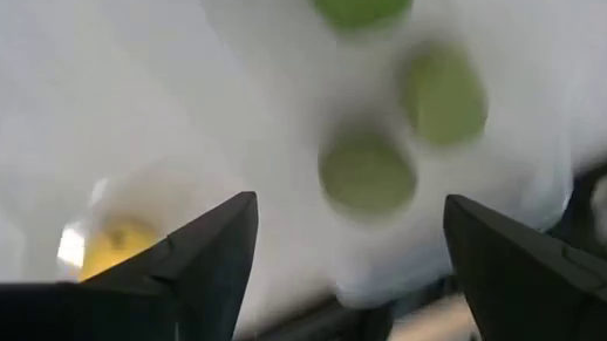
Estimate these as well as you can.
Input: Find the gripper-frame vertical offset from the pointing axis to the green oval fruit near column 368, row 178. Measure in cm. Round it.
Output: 3cm down
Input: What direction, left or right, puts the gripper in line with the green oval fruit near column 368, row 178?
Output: right
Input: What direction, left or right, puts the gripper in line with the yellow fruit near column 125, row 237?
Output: left
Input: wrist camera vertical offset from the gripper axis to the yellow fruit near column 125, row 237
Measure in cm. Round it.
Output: 9cm down
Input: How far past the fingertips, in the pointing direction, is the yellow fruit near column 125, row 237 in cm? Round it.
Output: 11cm
